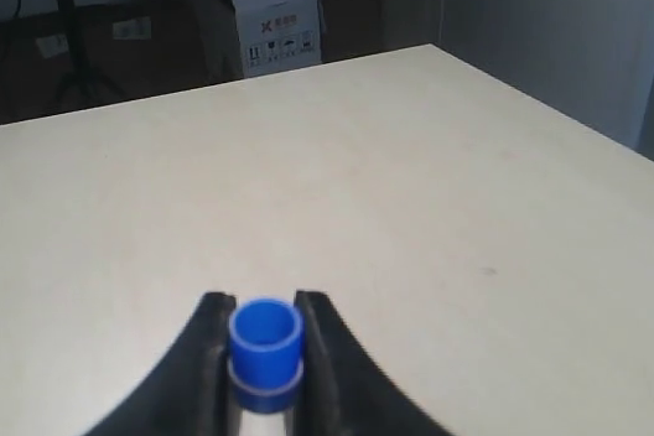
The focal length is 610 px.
From the image, the width of the blue cap @ <265, 328> is estimated at 1 centimeter.
